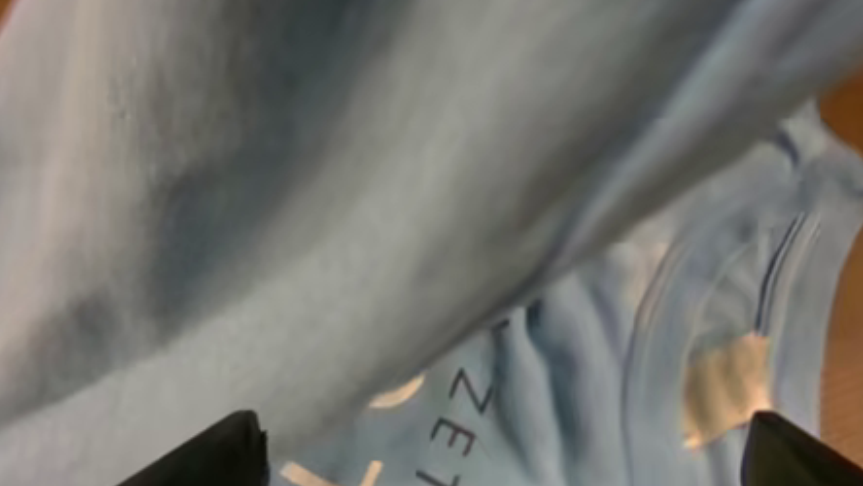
Measure how far the blue cloth @ (519, 461) is from the gripper's fingertips.
Answer: Approximately 0.122 m.
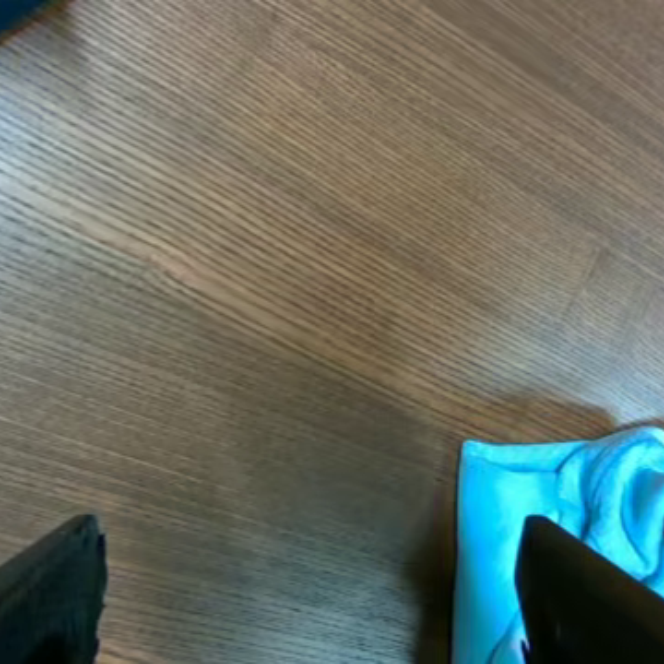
Measure how far the blue cloth @ (629, 487) is from the gripper's fingertips.
Answer: Approximately 0.215 m.
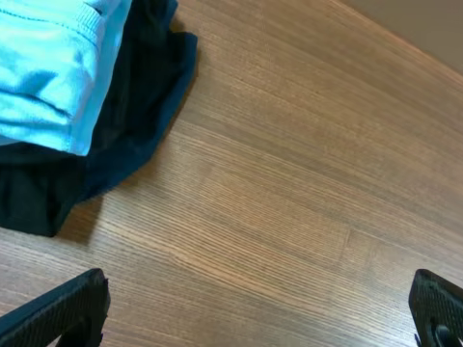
Measure how far the black garment @ (22, 182) is from the gripper's fingertips.
Answer: Approximately 0.194 m.
